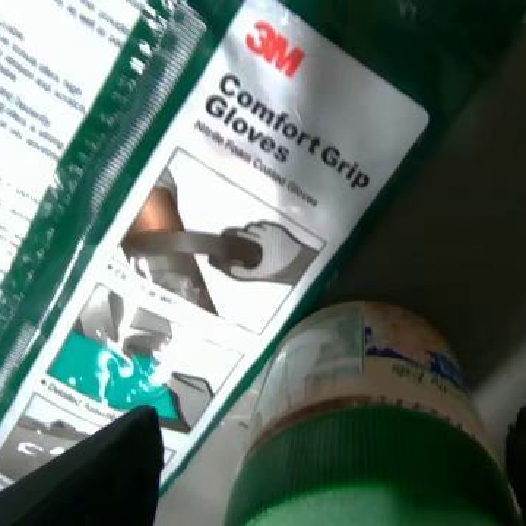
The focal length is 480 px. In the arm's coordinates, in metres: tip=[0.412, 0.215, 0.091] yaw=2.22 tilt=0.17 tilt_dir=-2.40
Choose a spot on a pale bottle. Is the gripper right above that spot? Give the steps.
Pale bottle: pixel (367, 358)
Spot straight below the gripper: (333, 322)
Gap right in the picture ≈ 0.008 m
Gap up in the picture ≈ 0.010 m, ignoring height (the point only appears below the landing spot because of the viewpoint)
Picture right, in the arm's axes = (cos(yaw), sin(yaw)) = (cos(2.22), sin(2.22)) = (-0.605, 0.797)
Picture up, in the arm's axes = (-sin(yaw), cos(yaw)) = (-0.797, -0.605)
Move = gap right × picture right + gap up × picture up = 0.008 × (-0.605, 0.797) + 0.010 × (-0.797, -0.605) = (-0.013, 0.000) m
Goal = tip + move = (0.412, 0.215) + (-0.013, 0.000) = (0.399, 0.215) m
Length of the move = √((-0.013)² + 0.000²) = 0.013 m
Lined up (within 0.02 m)? 0.013 < 0.02, so yes
